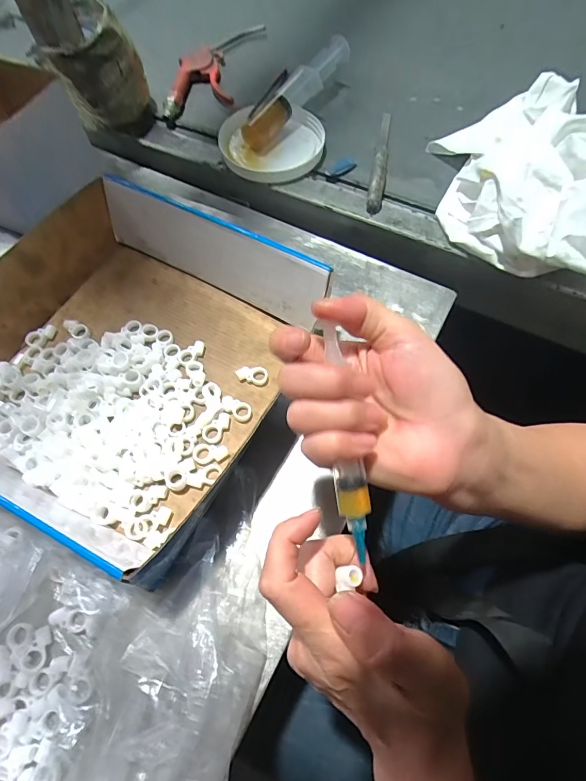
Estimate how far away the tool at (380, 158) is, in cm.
48.8
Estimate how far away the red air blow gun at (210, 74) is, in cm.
56.5
